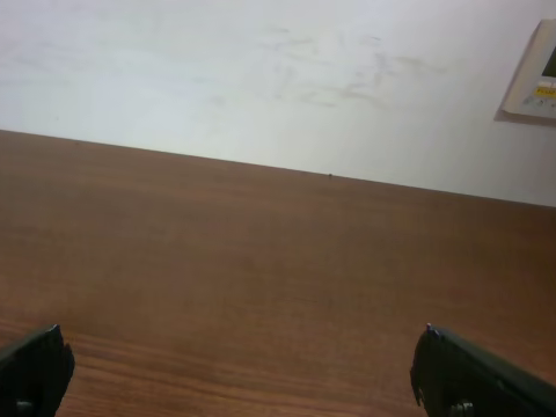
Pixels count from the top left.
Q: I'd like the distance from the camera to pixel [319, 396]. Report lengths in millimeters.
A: about 277 millimetres
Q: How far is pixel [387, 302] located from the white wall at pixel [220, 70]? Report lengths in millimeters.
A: about 390 millimetres
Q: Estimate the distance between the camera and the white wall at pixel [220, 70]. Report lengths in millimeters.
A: about 547 millimetres
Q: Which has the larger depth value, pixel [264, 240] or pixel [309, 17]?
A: pixel [309, 17]
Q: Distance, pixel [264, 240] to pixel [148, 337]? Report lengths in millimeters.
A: about 184 millimetres
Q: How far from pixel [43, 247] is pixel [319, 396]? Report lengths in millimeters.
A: about 298 millimetres
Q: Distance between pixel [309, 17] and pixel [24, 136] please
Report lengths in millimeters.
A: about 490 millimetres
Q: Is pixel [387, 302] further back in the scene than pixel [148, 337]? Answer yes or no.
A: yes
